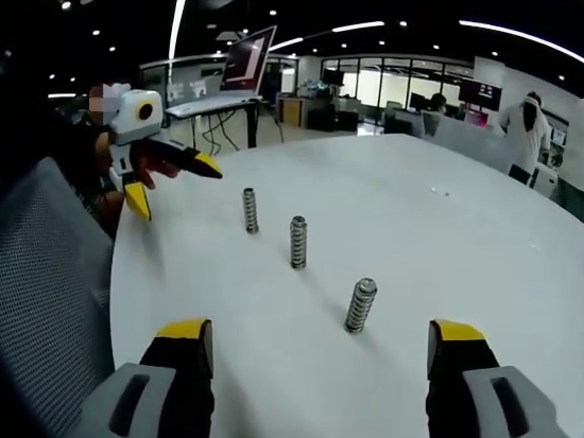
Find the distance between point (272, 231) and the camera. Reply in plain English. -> From the lens, point (272, 231) is about 29.1 centimeters away.
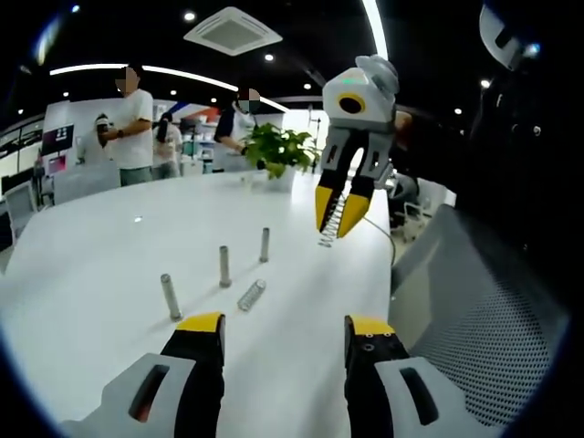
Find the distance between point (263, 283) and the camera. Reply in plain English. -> From the lens, point (263, 283) is about 25.2 centimeters away.
